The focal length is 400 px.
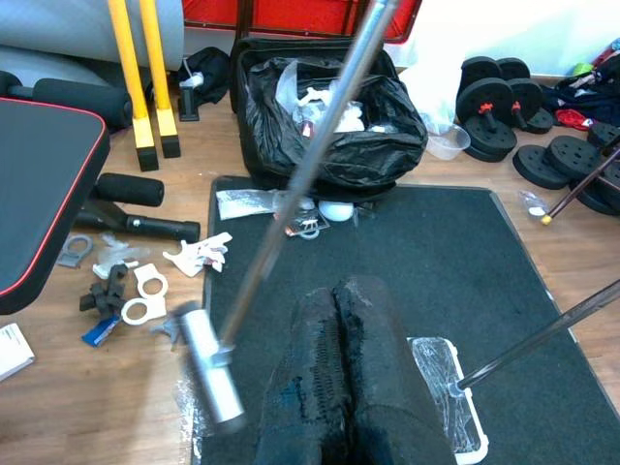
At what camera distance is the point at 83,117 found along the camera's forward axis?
490 millimetres

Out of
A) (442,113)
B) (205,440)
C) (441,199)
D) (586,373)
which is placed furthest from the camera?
(442,113)

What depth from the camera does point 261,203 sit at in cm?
101.6

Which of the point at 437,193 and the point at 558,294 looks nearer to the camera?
the point at 558,294

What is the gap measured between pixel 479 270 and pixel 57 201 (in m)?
0.930

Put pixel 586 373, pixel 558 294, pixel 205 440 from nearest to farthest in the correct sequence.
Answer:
pixel 205 440 < pixel 586 373 < pixel 558 294

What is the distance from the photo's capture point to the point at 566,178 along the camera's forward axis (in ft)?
4.184

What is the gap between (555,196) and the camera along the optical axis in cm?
126.4

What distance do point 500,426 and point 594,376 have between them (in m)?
0.287

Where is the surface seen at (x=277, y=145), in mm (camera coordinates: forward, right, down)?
(879, -74, -190)

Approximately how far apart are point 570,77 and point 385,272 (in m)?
1.371

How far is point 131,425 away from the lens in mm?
676

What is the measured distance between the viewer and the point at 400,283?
3.097 ft

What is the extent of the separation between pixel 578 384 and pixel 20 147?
1096mm

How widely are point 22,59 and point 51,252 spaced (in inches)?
31.23

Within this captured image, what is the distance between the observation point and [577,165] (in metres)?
1.272

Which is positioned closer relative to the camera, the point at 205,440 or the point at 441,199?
the point at 205,440

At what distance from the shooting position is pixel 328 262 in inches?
37.39

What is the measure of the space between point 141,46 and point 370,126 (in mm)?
633

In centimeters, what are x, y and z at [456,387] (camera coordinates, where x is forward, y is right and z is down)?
(72.6, 27.2, 29.3)

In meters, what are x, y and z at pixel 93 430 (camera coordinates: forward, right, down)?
(0.664, -0.367, 0.339)

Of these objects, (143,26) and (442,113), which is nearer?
(143,26)

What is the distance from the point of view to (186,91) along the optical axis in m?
1.219
